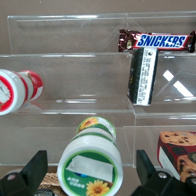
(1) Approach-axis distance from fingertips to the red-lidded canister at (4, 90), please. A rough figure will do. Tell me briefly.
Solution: Close to 3 cm.
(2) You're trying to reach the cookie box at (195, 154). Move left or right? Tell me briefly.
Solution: The cookie box at (195, 154)? right.
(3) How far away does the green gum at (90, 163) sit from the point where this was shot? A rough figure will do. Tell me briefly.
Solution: I'd estimate 13 cm.
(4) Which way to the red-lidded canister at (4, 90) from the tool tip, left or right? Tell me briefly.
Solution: Hmm, left.
